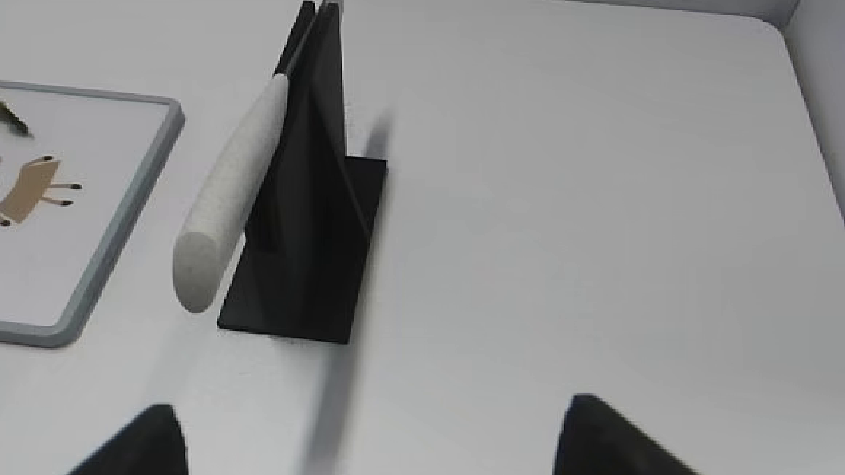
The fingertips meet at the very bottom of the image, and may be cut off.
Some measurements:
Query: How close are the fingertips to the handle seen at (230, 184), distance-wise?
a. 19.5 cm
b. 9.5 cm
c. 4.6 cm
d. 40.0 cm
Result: a
